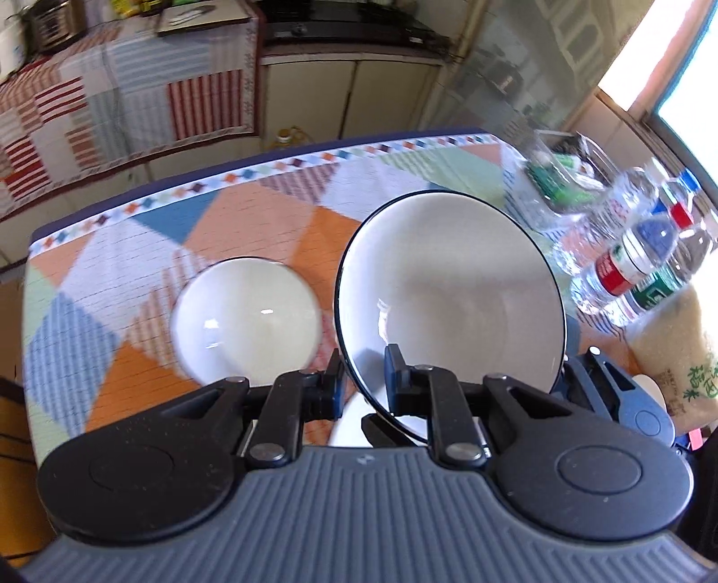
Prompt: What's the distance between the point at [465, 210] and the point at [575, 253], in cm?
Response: 34.0 centimetres

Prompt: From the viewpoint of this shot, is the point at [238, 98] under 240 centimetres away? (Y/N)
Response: Y

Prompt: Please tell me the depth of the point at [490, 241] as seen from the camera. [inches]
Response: 7.0 inches

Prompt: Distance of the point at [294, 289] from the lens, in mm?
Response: 313 millimetres

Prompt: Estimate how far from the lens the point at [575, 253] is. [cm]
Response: 40.6 centimetres

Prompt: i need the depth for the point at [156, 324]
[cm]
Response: 29.0 centimetres

